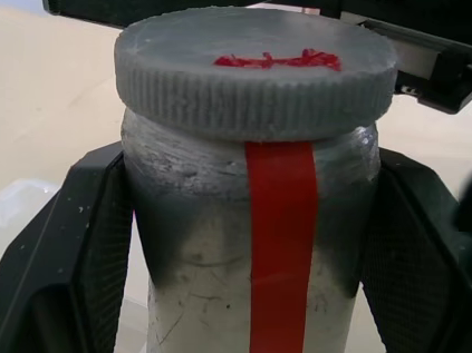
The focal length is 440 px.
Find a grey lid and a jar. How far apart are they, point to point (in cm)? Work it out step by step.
Grey lid: pixel (254, 75), depth ~ 6.1 cm
Jar: pixel (198, 280), depth ~ 7.5 cm
Gap in the image plane ~ 3.4 cm
Depth gap = 7.5 - 6.1 = 1.4 cm
Total distance = sqrt(gap in the image plane**2 + depth gap**2) = sqrt(3.4**2 + 1.4**2) = 3.7 cm
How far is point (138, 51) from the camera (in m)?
0.07
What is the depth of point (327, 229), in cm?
7.0
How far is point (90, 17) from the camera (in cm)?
8.8
